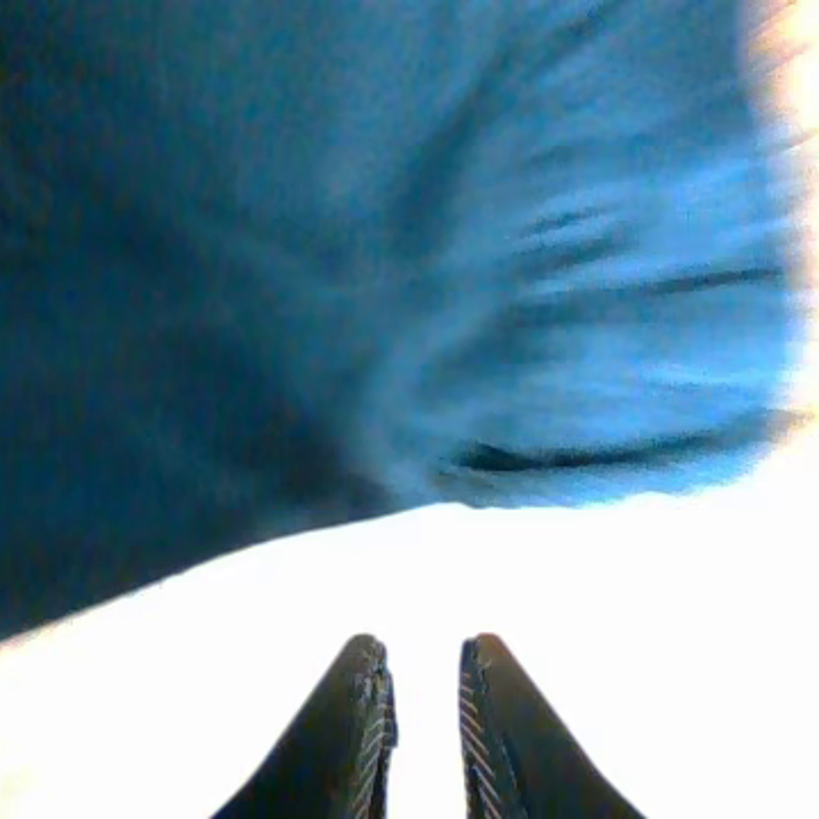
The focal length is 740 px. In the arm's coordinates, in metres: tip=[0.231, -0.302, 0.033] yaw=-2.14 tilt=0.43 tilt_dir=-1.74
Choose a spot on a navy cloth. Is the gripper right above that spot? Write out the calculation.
Navy cloth: pixel (149, 296)
Spot straight below the gripper: (325, 529)
Error right in the image ≈ -0.026 m
Error up in the image ≈ 0.043 m
Image right, in the arm's axes = (cos(yaw), sin(yaw)) = (cos(-2.14), sin(-2.14)) = (-0.539, -0.842)
Image up, in the arm's axes = (-sin(yaw), cos(yaw)) = (0.842, -0.539)
Move = error right · image right + error up · image up = -0.026 · (-0.539, -0.842) + 0.043 · (0.842, -0.539) = (0.050, -0.001) m
Target = tip + move = (0.231, -0.302) + (0.050, -0.001) = (0.281, -0.303) m
Length of the move = √(0.050² + (-0.001)²) = 0.050 m
Lined up (within 0.02 m)? 0.050 ≥ 0.02, so no
